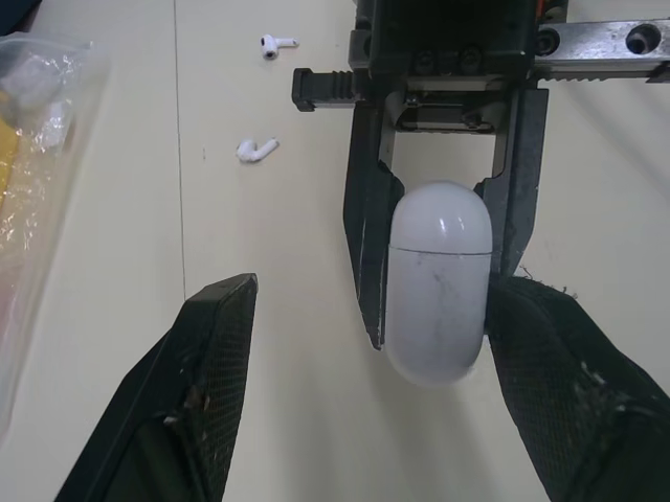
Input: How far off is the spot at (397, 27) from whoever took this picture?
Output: 10.2 cm.
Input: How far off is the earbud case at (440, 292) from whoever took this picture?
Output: 8.7 cm.
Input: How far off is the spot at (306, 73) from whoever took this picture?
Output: 13.1 cm.
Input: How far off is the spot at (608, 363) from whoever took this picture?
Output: 6.3 cm.
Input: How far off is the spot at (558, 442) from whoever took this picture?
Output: 6.7 cm.
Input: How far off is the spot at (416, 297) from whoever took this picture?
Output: 8.8 cm.
